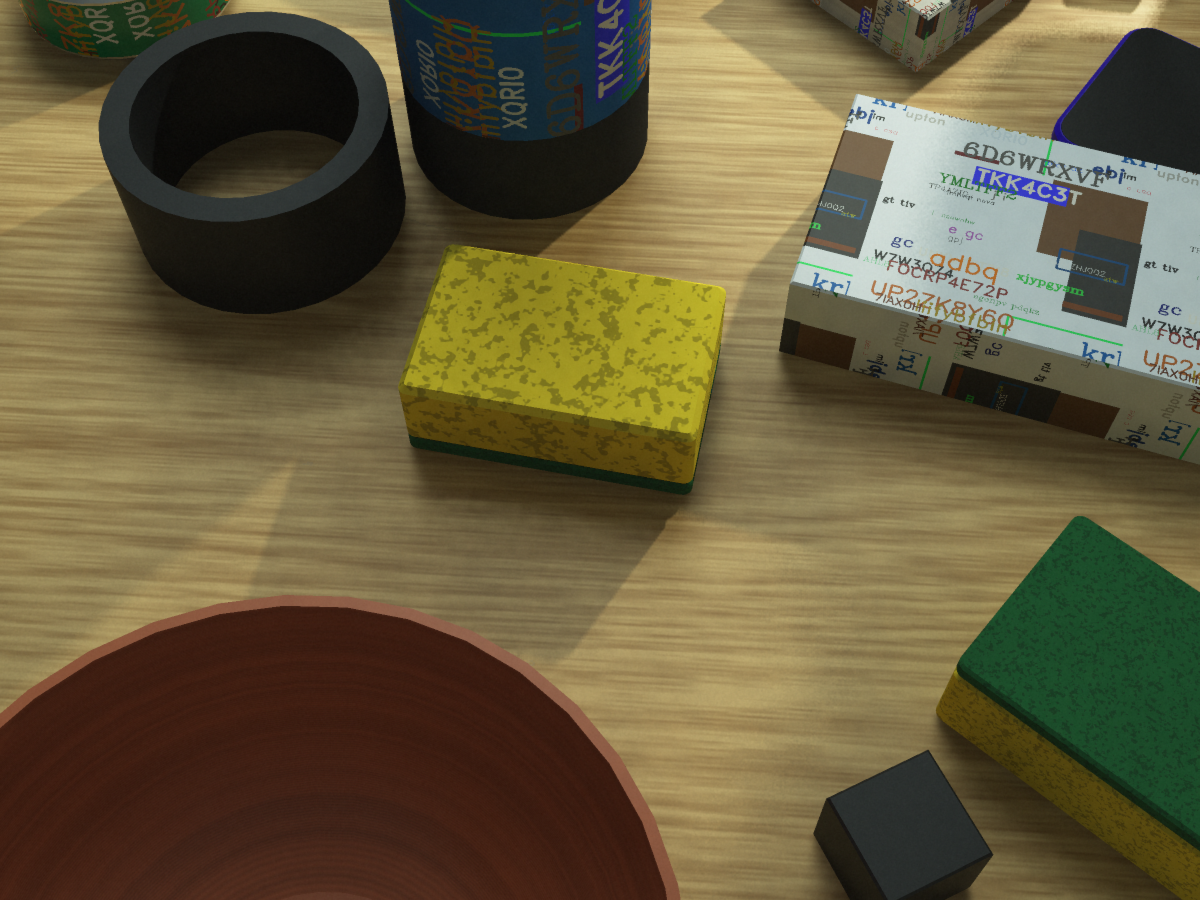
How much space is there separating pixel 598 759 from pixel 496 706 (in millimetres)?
36

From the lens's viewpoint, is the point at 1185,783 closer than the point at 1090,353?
Yes

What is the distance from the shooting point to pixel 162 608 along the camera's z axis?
44.9 centimetres

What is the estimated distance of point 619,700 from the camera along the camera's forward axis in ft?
1.417

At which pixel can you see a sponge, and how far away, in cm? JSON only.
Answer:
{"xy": [564, 368], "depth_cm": 45.3}

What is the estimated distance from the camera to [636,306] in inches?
18.33

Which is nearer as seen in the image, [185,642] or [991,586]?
[185,642]

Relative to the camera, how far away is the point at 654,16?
584 mm

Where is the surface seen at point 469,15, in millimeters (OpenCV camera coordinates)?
(-40, -132, 452)

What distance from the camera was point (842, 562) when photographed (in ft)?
1.494

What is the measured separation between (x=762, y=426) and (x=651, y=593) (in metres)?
0.071

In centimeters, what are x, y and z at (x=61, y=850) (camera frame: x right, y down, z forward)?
(-13.7, 10.2, 37.7)

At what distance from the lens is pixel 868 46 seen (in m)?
0.574

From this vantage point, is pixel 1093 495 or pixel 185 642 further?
pixel 1093 495

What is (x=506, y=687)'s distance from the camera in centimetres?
36.8

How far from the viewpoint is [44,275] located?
51.7cm

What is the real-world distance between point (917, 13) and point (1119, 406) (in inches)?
6.90

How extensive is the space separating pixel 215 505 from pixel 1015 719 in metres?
0.249
